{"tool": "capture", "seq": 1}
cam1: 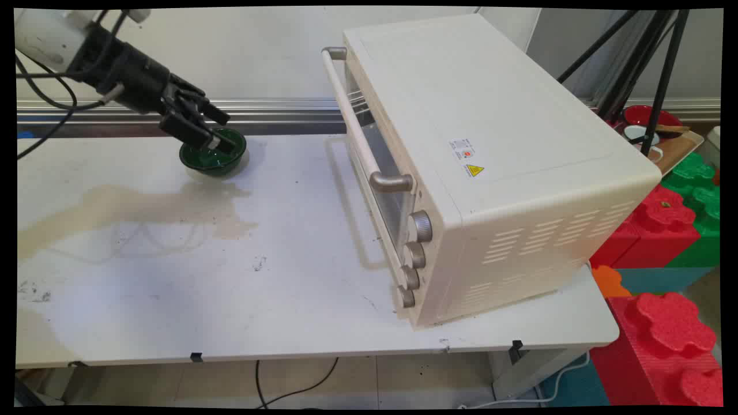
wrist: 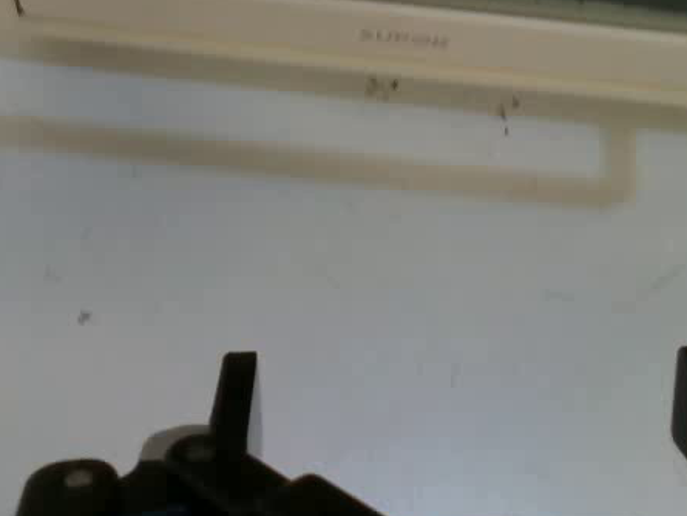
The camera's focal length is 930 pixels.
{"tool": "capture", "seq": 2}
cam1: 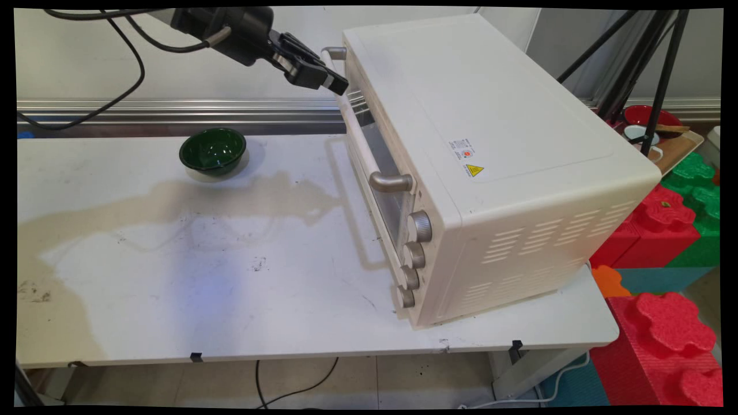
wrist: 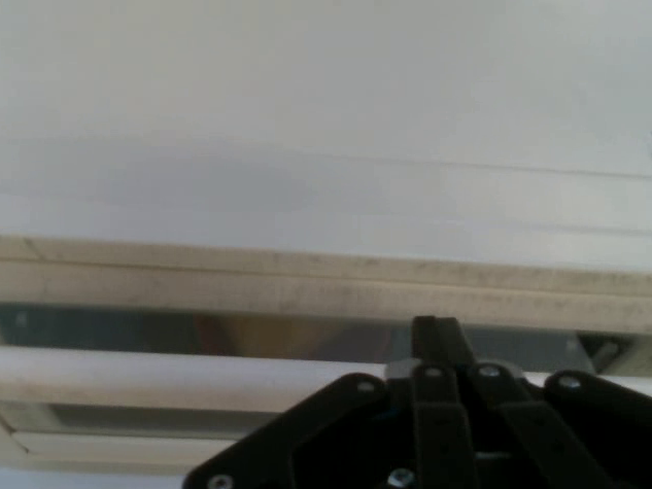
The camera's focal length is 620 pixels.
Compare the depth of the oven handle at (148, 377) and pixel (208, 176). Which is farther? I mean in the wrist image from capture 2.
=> Pixel (208, 176)
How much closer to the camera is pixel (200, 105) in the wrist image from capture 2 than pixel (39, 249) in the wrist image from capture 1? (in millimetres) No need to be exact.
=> 145 mm
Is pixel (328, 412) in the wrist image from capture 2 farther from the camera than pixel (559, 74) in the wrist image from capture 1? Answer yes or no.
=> No
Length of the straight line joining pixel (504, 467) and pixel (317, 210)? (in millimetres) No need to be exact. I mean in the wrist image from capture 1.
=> ~157 mm
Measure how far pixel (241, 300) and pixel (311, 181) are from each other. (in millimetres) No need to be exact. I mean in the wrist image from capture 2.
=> ~65 mm
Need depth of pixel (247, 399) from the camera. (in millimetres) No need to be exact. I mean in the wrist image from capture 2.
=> ~258 mm
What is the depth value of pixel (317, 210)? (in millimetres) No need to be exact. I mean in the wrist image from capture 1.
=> ~491 mm
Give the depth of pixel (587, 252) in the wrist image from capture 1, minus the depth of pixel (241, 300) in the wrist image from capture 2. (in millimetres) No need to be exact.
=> 207 mm
